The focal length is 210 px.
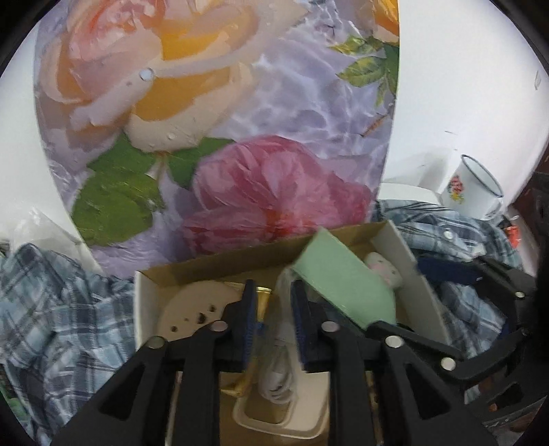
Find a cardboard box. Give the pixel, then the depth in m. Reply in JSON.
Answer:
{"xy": [220, 266], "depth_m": 0.171}

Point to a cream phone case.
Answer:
[281, 417]

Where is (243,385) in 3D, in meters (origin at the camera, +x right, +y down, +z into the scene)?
(-0.020, 0.103, 0.113)

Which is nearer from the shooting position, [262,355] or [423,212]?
[262,355]

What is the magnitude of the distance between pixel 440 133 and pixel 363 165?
10.04 inches

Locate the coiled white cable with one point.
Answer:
[278, 374]

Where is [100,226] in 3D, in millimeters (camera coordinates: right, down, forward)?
(-150, -4, 139)

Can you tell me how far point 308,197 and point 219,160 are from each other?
0.079m

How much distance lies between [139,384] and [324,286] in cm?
10.8

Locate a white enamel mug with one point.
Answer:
(470, 189)

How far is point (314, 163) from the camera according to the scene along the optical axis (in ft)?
0.511

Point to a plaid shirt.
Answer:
(51, 309)

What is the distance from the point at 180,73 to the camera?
93 millimetres

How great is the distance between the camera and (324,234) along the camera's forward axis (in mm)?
168

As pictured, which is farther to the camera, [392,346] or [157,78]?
[157,78]

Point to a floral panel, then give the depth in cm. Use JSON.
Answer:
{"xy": [223, 120], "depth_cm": 12.0}

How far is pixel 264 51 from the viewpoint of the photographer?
96 millimetres

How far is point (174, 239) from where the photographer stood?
168mm

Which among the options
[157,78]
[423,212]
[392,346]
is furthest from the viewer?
[423,212]

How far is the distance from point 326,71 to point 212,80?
0.246 ft

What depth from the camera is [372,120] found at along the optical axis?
0.460 feet

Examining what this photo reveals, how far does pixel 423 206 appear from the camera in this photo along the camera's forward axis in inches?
9.07

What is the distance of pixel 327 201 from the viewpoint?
182 millimetres
